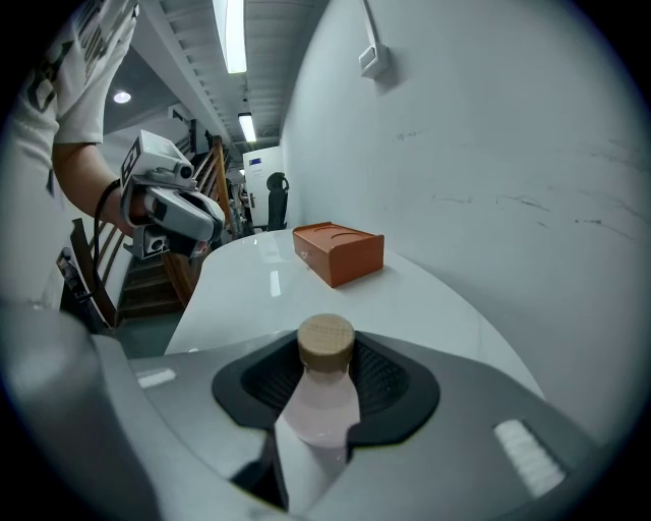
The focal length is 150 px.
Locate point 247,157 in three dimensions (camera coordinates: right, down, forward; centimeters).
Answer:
(-167.0, -210.8, 269.7)

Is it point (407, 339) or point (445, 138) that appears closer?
point (407, 339)

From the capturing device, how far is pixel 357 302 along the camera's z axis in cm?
25.8

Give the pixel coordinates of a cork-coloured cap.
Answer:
(327, 342)

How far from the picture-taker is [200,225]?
136mm

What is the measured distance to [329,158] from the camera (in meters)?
0.759

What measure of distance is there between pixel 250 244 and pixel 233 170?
200.51 inches

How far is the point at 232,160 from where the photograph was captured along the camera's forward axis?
12.473 ft

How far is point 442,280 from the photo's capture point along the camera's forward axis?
0.300 metres

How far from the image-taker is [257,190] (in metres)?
2.962

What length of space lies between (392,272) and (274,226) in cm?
132.8

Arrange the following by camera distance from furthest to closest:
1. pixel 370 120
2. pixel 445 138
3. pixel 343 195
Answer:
1. pixel 343 195
2. pixel 370 120
3. pixel 445 138

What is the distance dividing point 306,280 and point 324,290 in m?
0.060

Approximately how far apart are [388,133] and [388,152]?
55 mm

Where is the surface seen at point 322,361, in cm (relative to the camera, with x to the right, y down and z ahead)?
(-0.2, 6.4, 8.3)

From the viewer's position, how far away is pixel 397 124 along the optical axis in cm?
31.2

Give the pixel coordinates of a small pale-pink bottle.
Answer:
[323,398]

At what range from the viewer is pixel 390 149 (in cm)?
36.5

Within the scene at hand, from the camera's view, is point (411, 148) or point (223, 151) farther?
point (223, 151)
